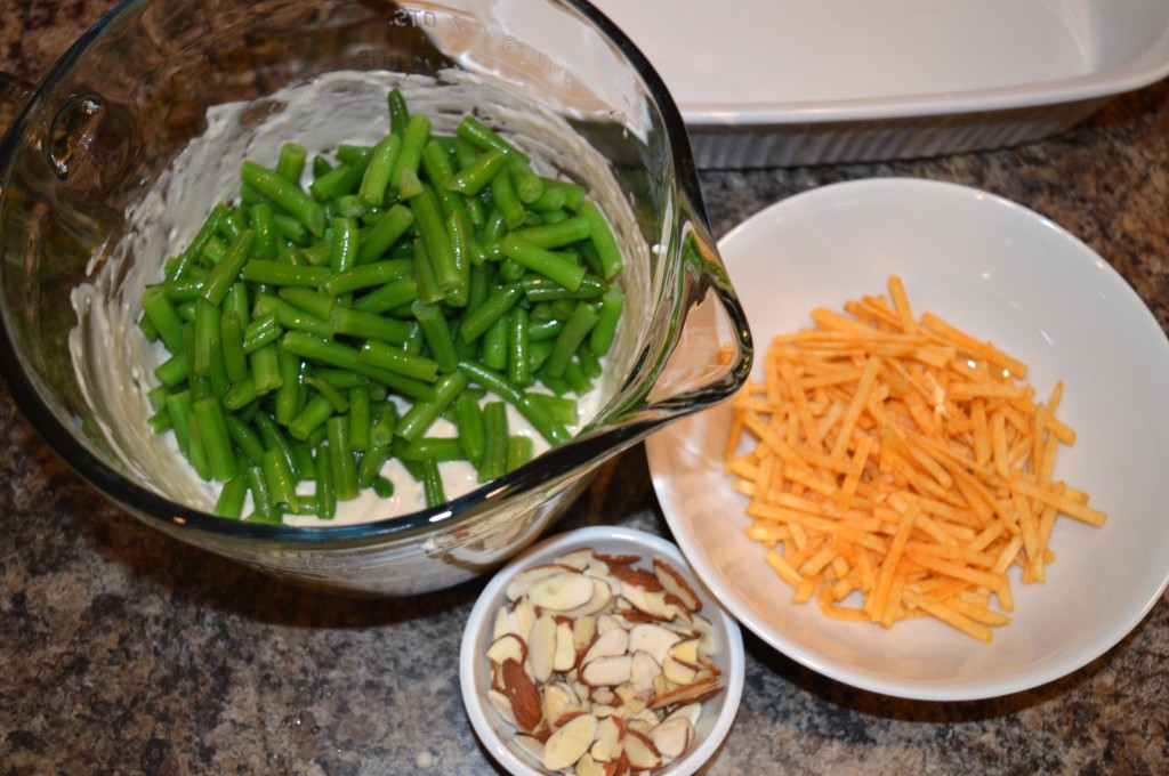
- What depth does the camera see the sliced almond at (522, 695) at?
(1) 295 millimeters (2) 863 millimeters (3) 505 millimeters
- (3) 505 millimeters
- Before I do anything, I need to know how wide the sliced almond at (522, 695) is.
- 10 millimeters
